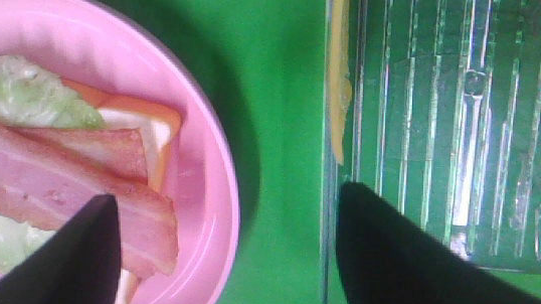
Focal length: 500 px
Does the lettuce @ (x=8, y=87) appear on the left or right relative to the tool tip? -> My answer: left.
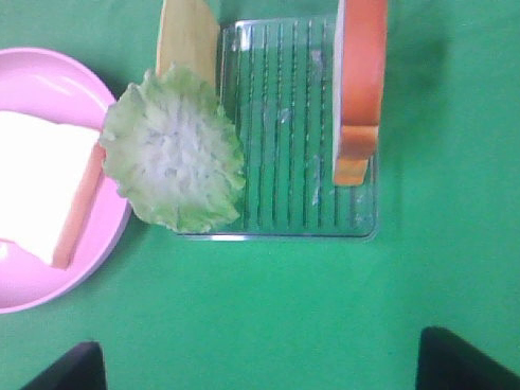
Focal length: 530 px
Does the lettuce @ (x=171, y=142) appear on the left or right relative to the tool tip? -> My answer: left.
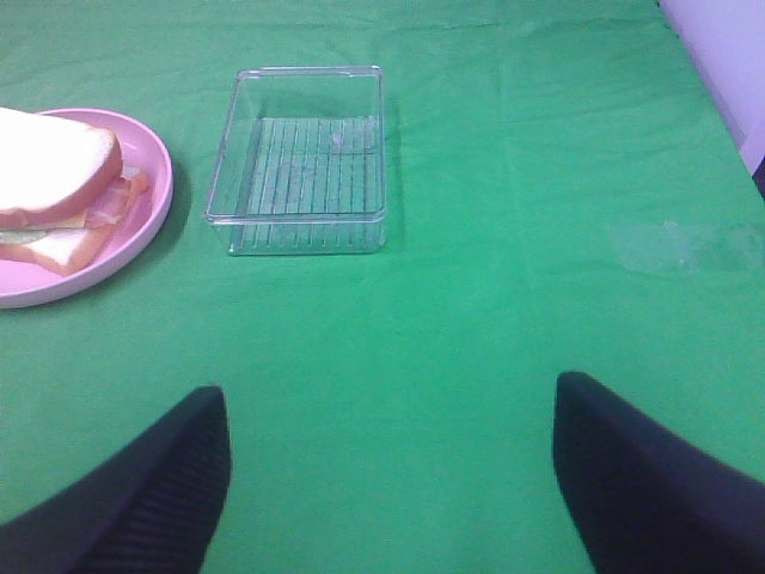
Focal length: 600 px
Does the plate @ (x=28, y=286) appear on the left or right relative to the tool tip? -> My answer: left.
